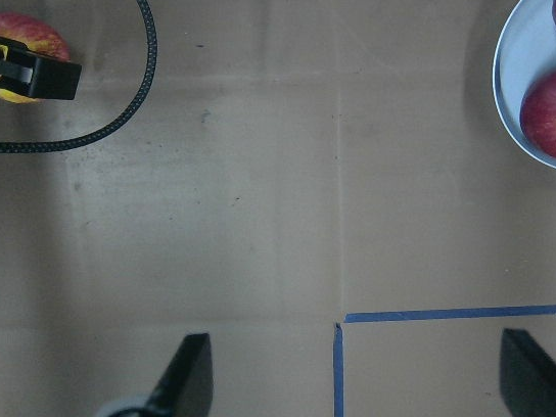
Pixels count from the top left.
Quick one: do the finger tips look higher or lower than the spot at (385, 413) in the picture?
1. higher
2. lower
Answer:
1
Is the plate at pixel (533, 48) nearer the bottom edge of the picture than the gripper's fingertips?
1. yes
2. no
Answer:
2
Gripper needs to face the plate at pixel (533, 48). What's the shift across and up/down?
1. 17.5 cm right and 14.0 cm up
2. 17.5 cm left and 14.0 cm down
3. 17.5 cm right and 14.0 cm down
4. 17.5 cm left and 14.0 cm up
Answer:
1
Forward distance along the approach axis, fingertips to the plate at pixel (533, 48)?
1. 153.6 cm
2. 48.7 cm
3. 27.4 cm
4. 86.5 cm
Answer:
3
